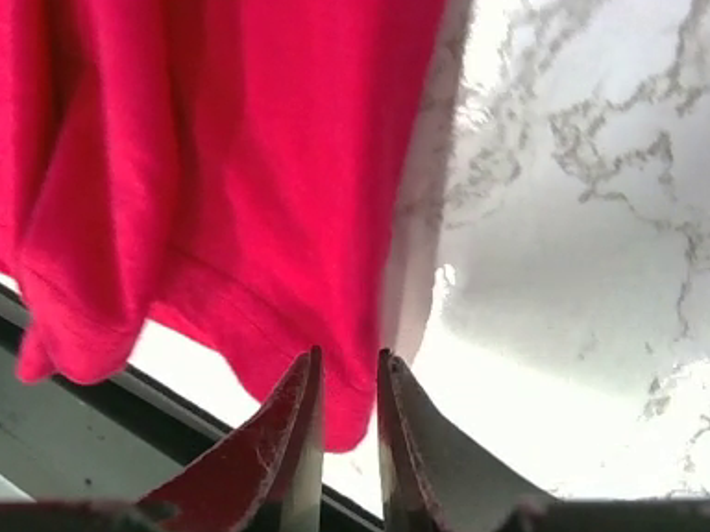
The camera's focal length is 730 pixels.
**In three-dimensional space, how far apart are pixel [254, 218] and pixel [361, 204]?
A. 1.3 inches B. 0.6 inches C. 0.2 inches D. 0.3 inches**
A.

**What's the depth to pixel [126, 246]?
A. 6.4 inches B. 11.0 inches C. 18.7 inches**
A.

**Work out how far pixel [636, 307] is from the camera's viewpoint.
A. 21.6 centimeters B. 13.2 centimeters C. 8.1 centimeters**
B.

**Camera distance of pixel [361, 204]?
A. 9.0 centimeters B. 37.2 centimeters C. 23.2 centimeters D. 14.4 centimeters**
D.

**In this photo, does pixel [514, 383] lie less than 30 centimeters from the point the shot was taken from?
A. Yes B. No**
A.

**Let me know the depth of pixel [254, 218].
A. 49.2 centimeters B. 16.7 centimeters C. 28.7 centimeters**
B.

